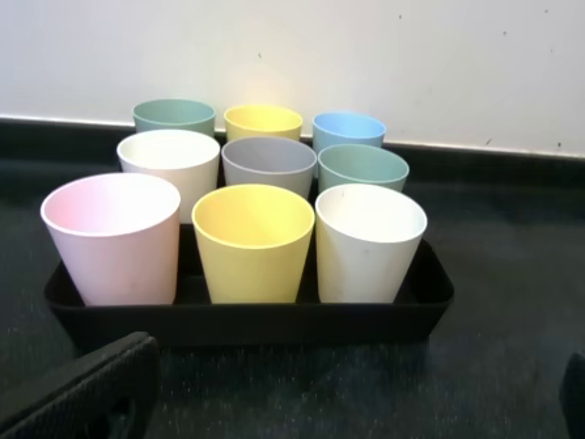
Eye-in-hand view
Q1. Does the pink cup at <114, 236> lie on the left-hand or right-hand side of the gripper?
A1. Left

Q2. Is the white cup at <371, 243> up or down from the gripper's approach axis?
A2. Down

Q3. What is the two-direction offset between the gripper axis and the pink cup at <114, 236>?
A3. 5.0 inches left; 1.0 inches down

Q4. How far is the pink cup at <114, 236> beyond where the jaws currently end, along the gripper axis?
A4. 4.8 inches

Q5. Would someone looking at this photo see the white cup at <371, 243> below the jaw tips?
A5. No

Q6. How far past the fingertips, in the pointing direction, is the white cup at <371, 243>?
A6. 6.0 inches

